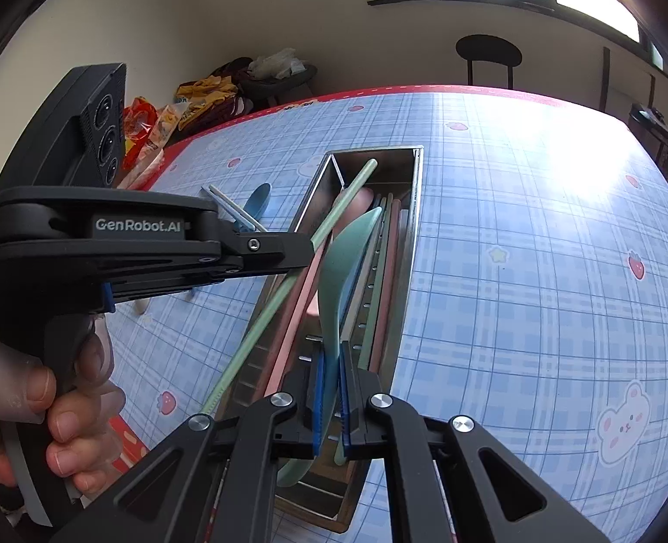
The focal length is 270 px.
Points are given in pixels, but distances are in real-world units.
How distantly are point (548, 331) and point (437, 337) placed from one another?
0.08 meters

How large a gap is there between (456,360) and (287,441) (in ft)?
0.42

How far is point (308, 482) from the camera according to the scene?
13.2 cm

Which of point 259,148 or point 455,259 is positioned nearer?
point 455,259

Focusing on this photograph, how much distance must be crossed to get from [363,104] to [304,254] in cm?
38.6

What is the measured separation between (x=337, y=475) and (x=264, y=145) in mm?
457

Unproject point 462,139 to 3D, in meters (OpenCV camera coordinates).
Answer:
(0.157, -0.162, 0.270)

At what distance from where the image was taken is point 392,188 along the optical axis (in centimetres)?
25.2

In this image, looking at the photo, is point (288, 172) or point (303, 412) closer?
point (303, 412)

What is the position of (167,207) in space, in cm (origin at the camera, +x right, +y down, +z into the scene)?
(-4.7, -1.9, 6.4)

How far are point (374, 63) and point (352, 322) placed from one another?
119.3 cm

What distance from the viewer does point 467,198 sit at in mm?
219

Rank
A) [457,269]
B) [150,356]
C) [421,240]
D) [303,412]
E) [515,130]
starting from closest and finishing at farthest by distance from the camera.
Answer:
[303,412]
[457,269]
[421,240]
[150,356]
[515,130]

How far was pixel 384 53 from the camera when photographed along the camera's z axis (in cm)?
84.1

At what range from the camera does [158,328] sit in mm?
251

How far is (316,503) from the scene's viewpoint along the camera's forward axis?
12.2 centimetres

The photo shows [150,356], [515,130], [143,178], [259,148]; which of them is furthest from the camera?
[143,178]

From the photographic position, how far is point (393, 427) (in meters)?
0.06

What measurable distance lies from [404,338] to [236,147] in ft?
1.51

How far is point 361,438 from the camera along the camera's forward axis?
2.56 inches

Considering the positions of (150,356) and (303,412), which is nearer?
(303,412)

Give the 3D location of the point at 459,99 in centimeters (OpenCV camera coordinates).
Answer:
(20.4, -28.2, 33.2)

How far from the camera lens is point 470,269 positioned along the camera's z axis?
0.18m
